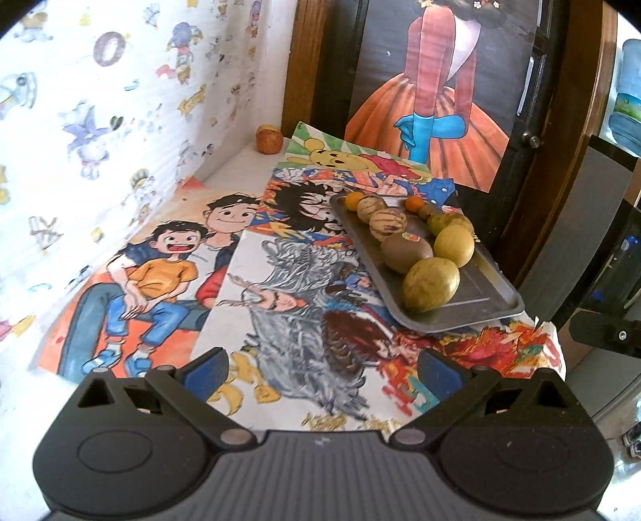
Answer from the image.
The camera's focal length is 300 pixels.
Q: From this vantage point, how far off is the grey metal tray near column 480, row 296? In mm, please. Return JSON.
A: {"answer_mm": 338}
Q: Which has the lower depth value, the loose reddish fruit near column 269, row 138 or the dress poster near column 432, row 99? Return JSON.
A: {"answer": "loose reddish fruit"}
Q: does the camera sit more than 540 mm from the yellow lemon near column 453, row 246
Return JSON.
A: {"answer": false}
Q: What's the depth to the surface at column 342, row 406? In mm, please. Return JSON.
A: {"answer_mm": 195}
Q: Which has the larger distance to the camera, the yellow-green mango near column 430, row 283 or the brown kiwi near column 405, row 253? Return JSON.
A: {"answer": "brown kiwi"}
